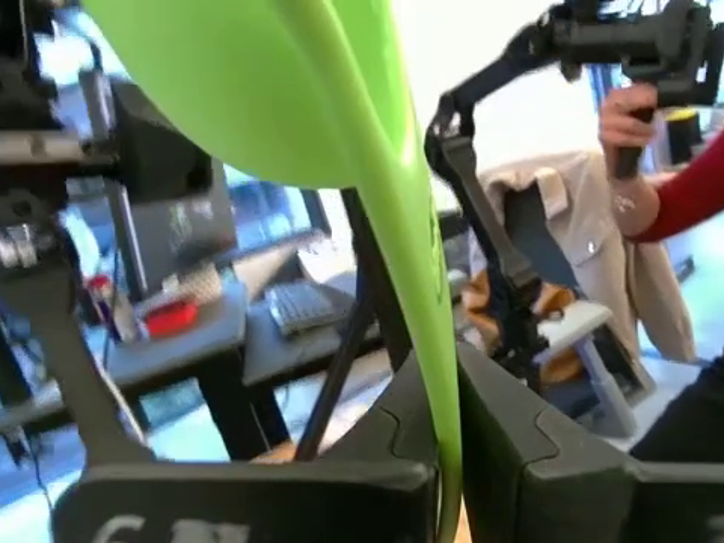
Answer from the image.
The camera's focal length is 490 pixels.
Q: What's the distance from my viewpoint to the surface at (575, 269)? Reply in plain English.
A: Roughly 118.9 centimetres from the viewpoint.
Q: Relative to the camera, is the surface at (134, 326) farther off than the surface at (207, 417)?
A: yes
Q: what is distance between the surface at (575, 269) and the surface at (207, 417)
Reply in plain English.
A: I'd say 92.4 centimetres.
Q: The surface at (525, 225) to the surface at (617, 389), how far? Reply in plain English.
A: Approximately 49.0 centimetres.
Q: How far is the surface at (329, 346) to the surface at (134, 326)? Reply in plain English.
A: Looks like 50.5 centimetres.
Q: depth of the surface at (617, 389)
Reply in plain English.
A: Approximately 115.3 centimetres.
